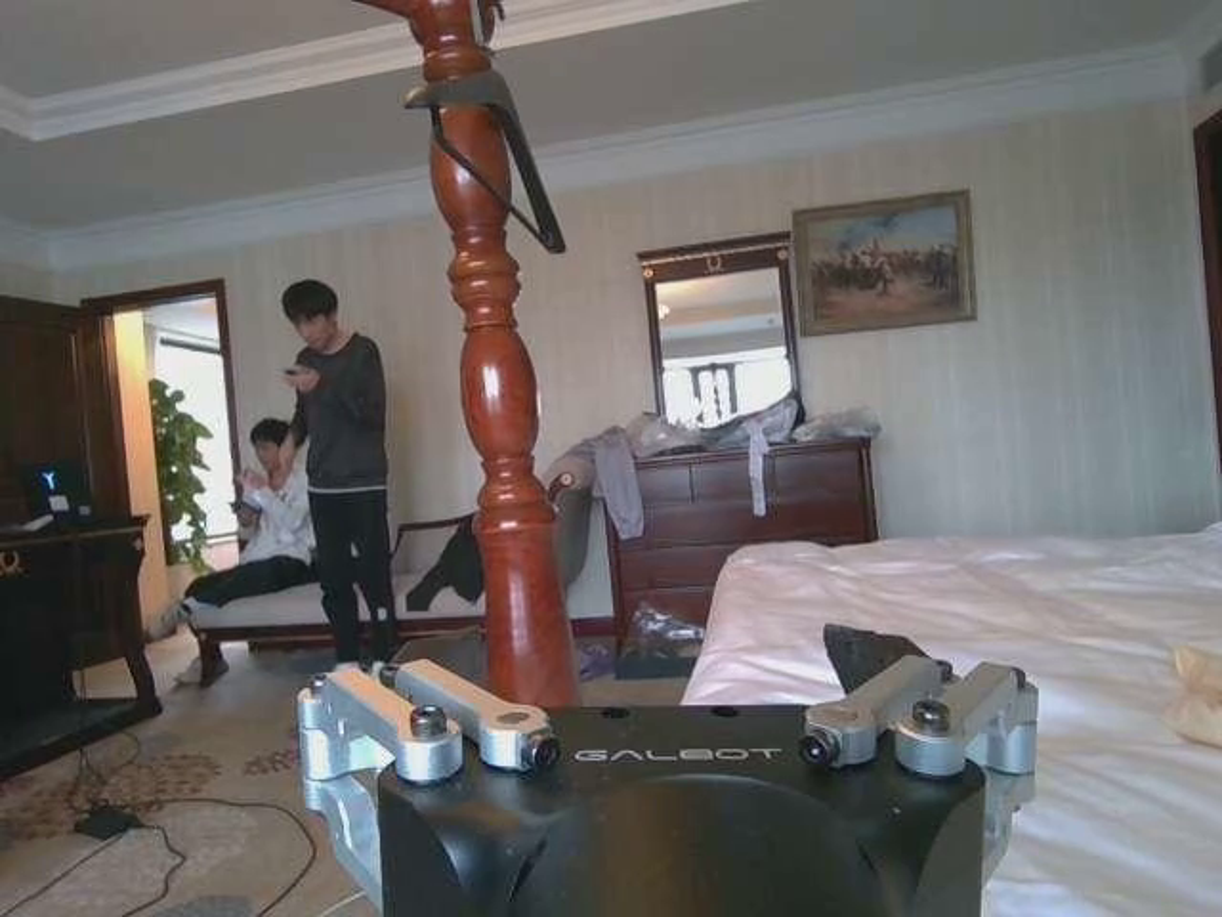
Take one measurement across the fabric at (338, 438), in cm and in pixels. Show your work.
True size ≈ 55.2 cm
Opposite edges: (336, 352), (340, 490)
Size in the image = √((340 - 336)² + (490 - 352)²) = 138 px
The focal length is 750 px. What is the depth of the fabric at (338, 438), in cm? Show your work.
Distance = focal length × true size / size in the image = 750 × 55.2 / 138 = 300.0 cm
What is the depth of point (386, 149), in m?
3.696
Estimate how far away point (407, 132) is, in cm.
353.1
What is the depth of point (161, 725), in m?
2.921
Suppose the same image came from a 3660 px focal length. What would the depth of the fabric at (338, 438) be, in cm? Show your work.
Distance = focal length × true size / size in the image = 3660 × 55.2 / 138 = 1464.0 cm
